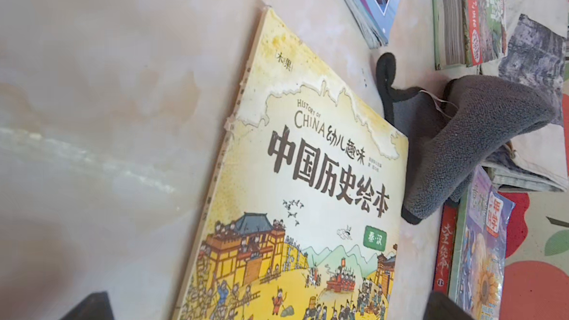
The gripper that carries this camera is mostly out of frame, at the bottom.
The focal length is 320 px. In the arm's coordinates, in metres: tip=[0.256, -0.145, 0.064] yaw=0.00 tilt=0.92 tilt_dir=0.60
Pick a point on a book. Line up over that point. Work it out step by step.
Book: at (281, 310)
Where the gripper would land: (173, 256)
Error right in the image ≈ 0.061 m
Error up in the image ≈ -0.043 m
Image right, in the arm's axes = (cos(yaw), sin(yaw)) = (cos(0.00), sin(0.00)) = (1.000, 0.000)
Image up, in the arm's axes = (-sin(yaw), cos(yaw)) = (0.000, 1.000)
Move = error right · image right + error up · image up = 0.061 · (1.000, 0.000) + (-0.043) · (0.000, 1.000) = (0.061, -0.043) m
New position = tip + move = (0.256, -0.145) + (0.061, -0.043) = (0.317, -0.188) m
Distance to move = √(0.061² + (-0.043)²) = 0.075 m
Lined up to begin with (within 0.02 m)? 0.075 ≥ 0.02, so no
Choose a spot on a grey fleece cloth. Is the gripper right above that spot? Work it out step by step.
Grey fleece cloth: at (502, 109)
Where the gripper would land: (173, 256)
Error right in the image ≈ 0.259 m
Error up in the image ≈ 0.059 m
Image right, in the arm's axes = (cos(yaw), sin(yaw)) = (cos(0.00), sin(0.00)) = (1.000, 0.000)
Image up, in the arm's axes = (-sin(yaw), cos(yaw)) = (0.000, 1.000)
Move = error right · image right + error up · image up = 0.259 · (1.000, 0.000) + 0.059 · (0.000, 1.000) = (0.259, 0.059) m
New position = tip + move = (0.256, -0.145) + (0.259, 0.059) = (0.515, -0.086) m
Distance to move = √(0.259² + 0.059²) = 0.266 m
Lined up (within 0.02 m)? 0.266 ≥ 0.02, so no
